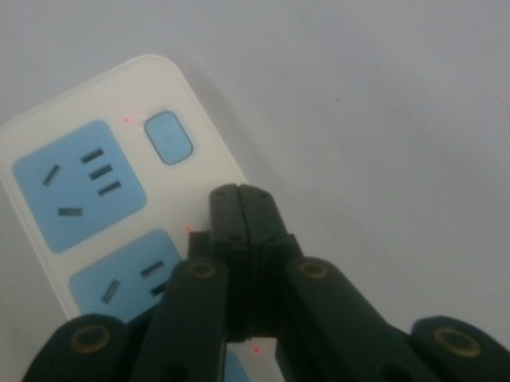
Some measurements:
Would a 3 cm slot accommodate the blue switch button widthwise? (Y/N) Y
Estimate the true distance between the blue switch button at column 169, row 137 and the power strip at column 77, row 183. 3.4 cm
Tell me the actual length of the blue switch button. 1.8 cm
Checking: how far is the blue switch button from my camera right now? 11.7 cm
